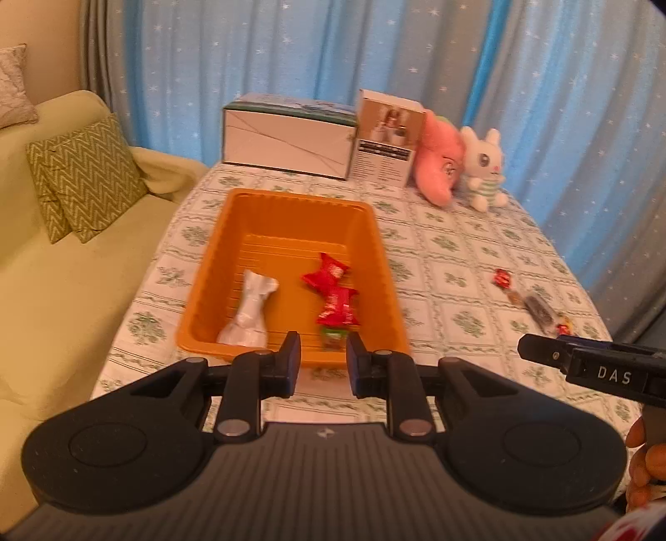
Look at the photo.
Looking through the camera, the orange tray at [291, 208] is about 0.45 meters away.
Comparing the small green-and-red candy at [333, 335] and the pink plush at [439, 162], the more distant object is the pink plush.
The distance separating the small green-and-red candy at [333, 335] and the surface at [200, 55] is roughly 1.08 meters.
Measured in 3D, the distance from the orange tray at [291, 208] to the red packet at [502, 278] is 0.37 meters.
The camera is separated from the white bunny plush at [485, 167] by 0.60 meters.
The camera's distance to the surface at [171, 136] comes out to 1.11 meters.
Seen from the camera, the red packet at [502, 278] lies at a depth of 0.47 meters.
